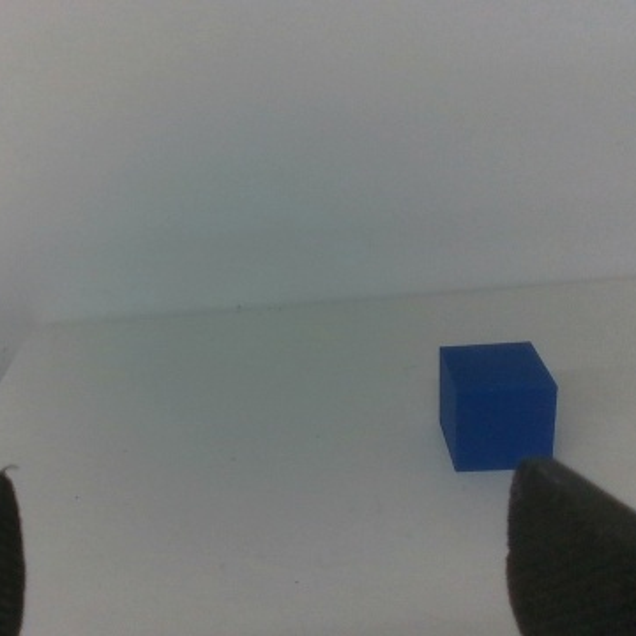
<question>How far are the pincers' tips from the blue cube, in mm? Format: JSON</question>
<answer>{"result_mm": 311}</answer>
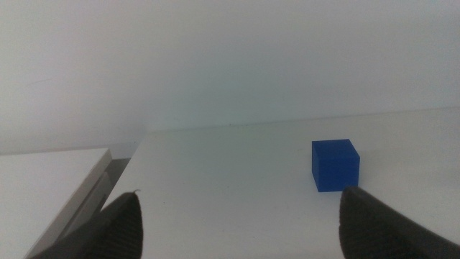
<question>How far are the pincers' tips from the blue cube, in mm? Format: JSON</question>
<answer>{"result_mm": 311}</answer>
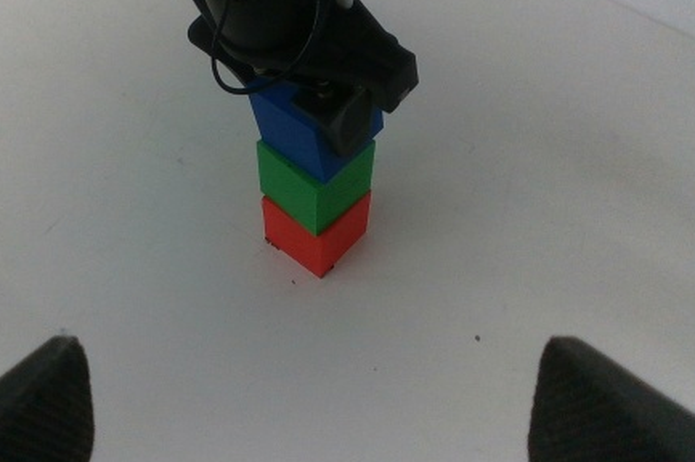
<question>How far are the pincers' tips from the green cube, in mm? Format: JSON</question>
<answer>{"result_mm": 283}</answer>
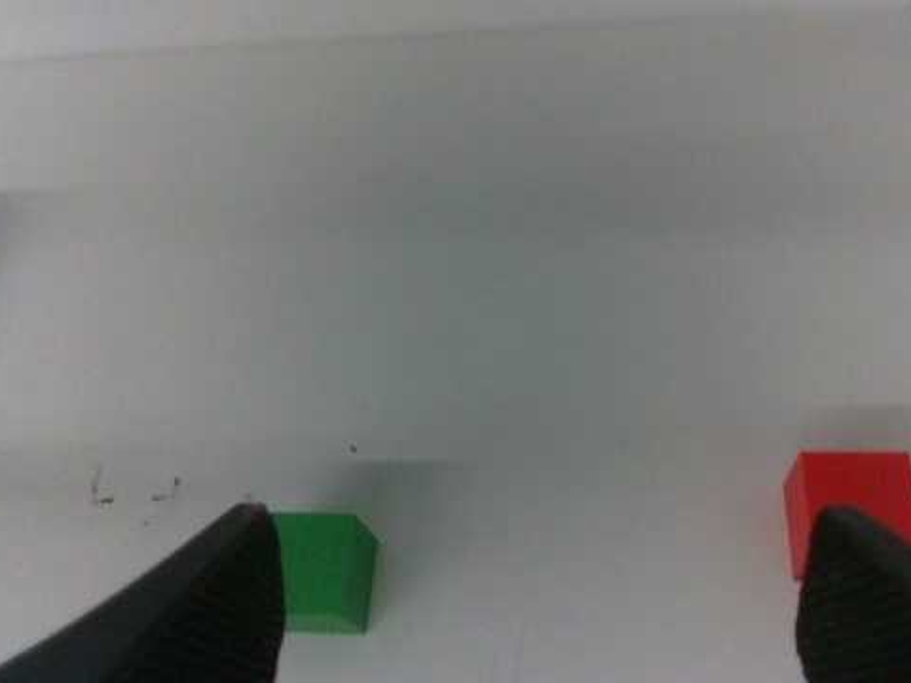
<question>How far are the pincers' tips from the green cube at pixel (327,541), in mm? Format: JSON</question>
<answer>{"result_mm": 303}</answer>
